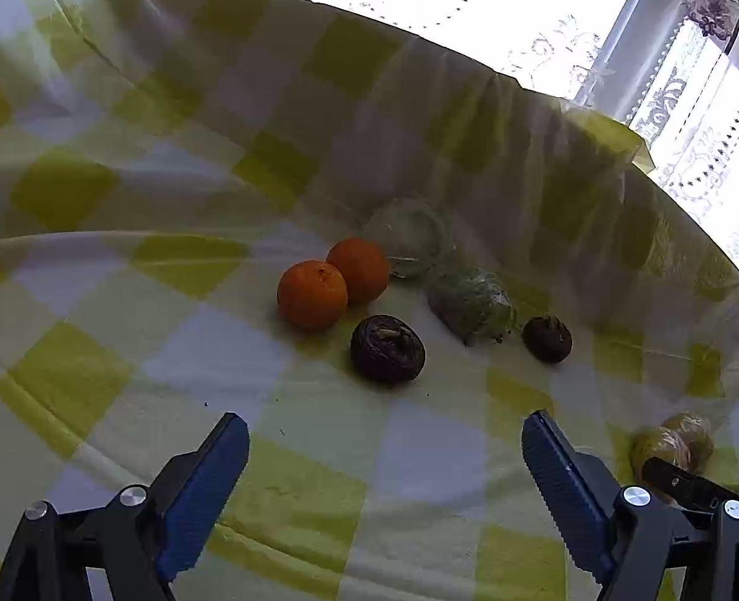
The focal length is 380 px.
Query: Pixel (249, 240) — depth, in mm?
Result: Its depth is about 247 mm.
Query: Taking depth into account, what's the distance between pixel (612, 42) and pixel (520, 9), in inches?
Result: Approximately 5.2 in.
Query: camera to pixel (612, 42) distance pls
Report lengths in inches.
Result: 12.5 in from the camera.
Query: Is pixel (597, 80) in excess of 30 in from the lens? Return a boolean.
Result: False
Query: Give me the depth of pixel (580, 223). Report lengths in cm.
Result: Around 29.5 cm.
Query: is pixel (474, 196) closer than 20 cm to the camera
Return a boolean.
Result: False
